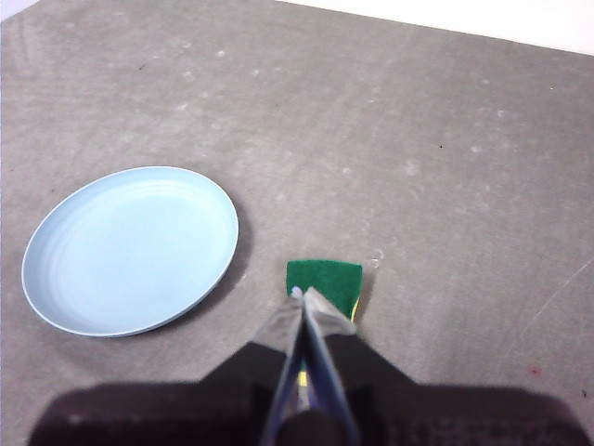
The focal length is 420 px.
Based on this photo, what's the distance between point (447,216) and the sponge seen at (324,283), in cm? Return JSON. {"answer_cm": 17.0}
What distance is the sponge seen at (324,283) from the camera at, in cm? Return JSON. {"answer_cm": 35.7}
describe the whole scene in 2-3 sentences An empty light blue round plate sits on the left of a worn grey surface with scuffs and small specks. A green sponge with some yellow showing lies near the middle, partly hidden by the gripper tips. The gripper comes in from the bottom edge, and most of the rest of the surface is clear.
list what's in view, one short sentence A light blue plate, a green and yellow sponge and the dark gripper are in view on a grey surface.
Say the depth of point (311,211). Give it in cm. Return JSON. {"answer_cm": 45.6}
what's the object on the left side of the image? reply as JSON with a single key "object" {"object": "light blue plate"}
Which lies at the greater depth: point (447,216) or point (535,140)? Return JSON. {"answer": "point (535,140)"}
